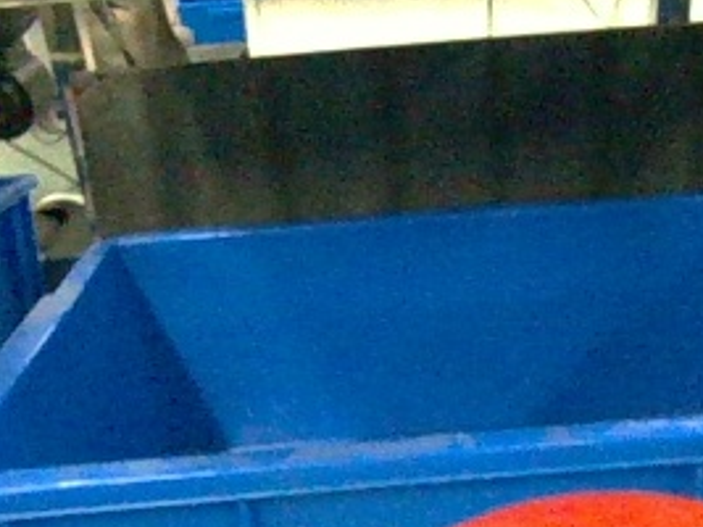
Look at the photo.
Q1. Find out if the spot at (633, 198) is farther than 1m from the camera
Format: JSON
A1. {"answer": false}

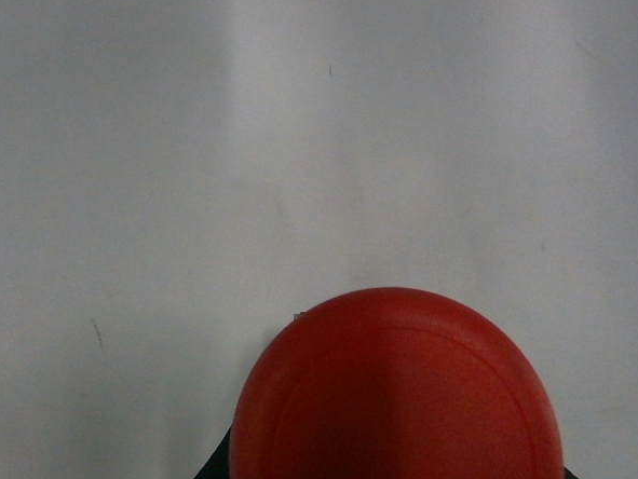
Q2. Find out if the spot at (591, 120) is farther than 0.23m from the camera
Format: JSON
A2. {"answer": false}

